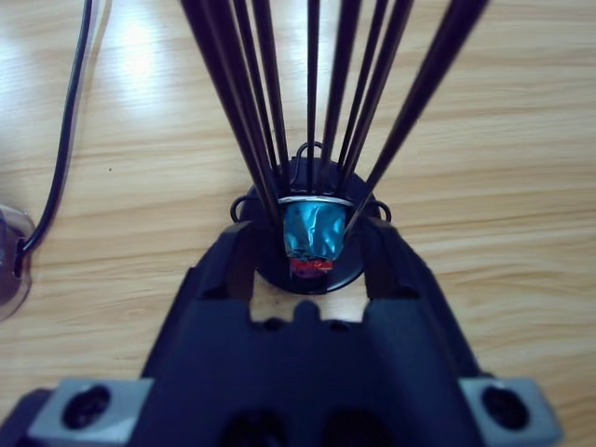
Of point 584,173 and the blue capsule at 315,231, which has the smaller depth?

The blue capsule at 315,231.

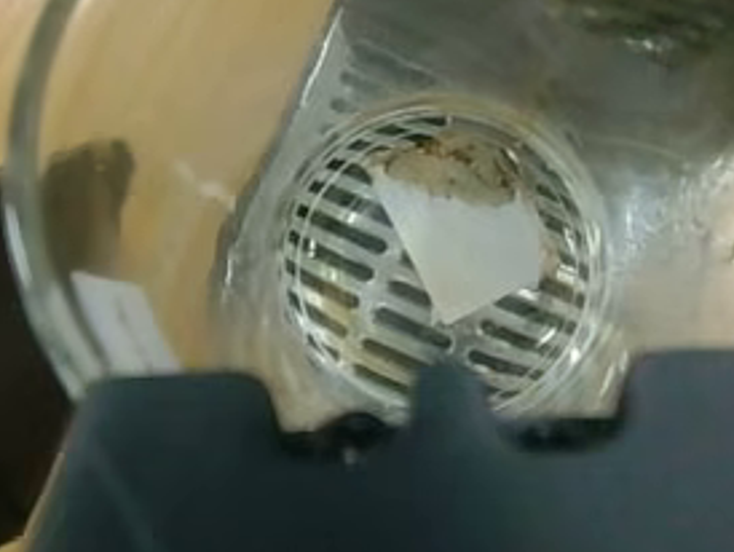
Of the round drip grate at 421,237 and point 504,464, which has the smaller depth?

Point 504,464.

